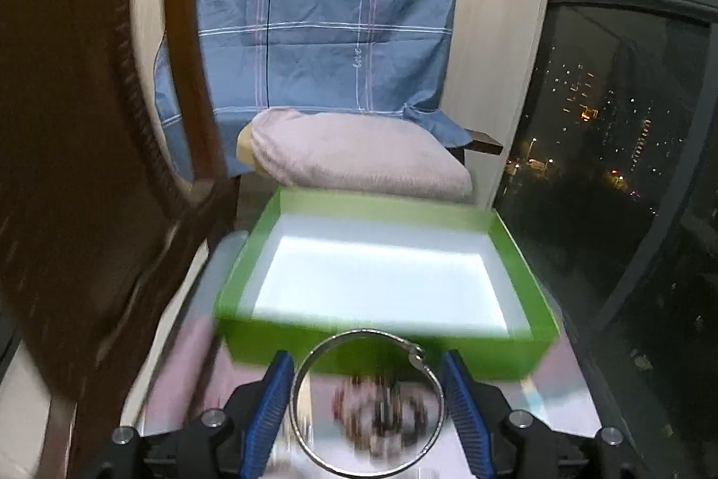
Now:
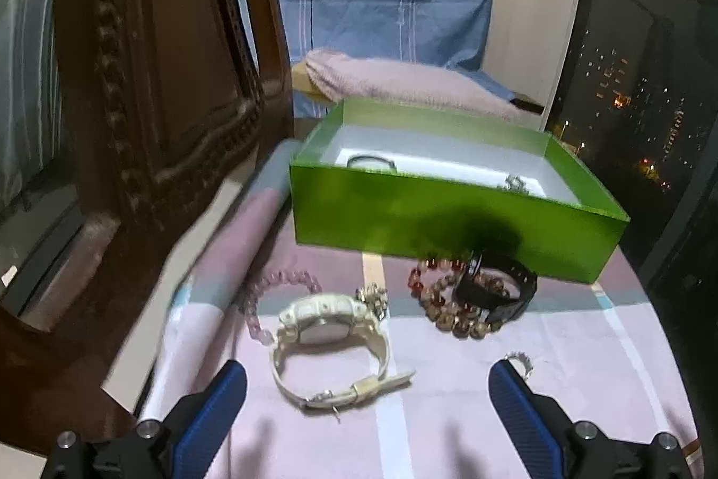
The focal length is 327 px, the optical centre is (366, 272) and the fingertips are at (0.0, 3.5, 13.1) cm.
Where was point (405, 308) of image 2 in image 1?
[329, 430]
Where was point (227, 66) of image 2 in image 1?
[148, 206]
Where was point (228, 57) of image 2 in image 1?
[148, 197]
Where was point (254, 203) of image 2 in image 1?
[191, 335]
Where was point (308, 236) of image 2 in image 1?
[242, 356]
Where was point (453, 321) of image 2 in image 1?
[370, 442]
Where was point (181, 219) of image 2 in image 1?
[126, 370]
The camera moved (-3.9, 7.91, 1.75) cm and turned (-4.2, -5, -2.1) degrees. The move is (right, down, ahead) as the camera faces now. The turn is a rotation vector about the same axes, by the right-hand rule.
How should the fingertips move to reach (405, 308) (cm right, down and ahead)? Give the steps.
Match in image 1: (329, 430)
Lens distortion: too large to triangulate
Depth by eye ≈ 21.9 cm
Right of the camera = (x - centre x) × depth / focal length = (405 - 366) × 21.9 / 327 = 2.6 cm
Down from the camera = (y - centre y) × depth / focal length = (308 - 272) × 21.9 / 327 = 2.4 cm
Offset = (right, down, depth) - fingertips = (2.6, 2.4, 21.9) - (0.0, 3.5, 13.1) = (2.6, -1.1, 8.8) cm
If I closed now, would that point be between the fingertips? no
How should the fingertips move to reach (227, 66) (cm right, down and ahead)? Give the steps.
Match in image 1: (148, 206)
Lens distortion: too large to triangulate
Depth by eye ≈ 19.7 cm
Right of the camera ≈ -10.6 cm
Down from the camera ≈ -15.9 cm
Offset = (right, down, depth) - fingertips = (-10.6, -15.9, 19.7) - (0.0, 3.5, 13.1) = (-10.6, -19.4, 6.6) cm
If I closed now, would that point be between the fingertips? no
